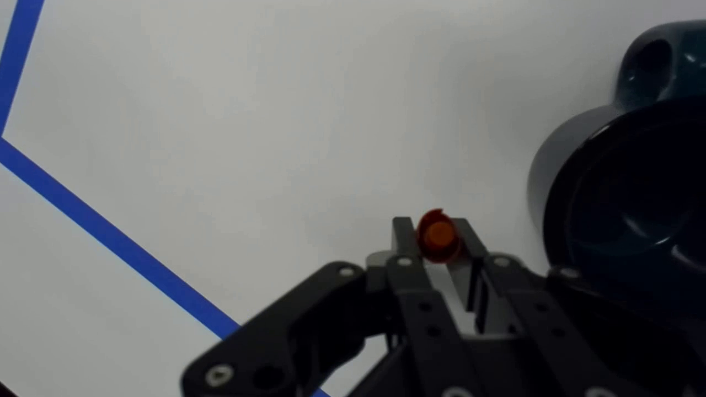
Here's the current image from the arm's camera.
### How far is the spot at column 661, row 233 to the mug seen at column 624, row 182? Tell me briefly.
35 mm

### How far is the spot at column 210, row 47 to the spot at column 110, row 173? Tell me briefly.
143 mm

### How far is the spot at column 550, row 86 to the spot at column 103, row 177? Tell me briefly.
349 mm

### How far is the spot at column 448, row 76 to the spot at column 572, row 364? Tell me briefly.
209 mm

